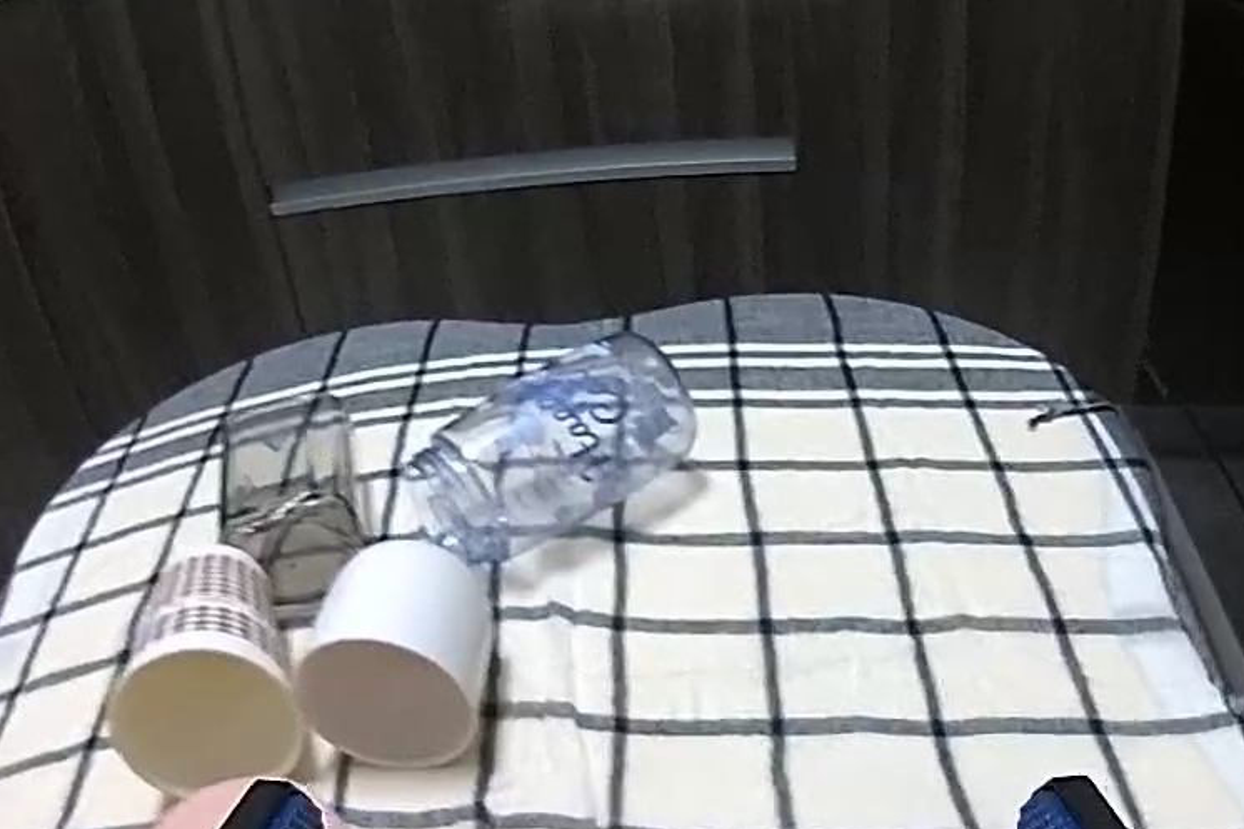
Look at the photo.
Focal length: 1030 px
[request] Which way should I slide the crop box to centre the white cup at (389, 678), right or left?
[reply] Left
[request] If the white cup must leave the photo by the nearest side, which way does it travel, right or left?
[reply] Left
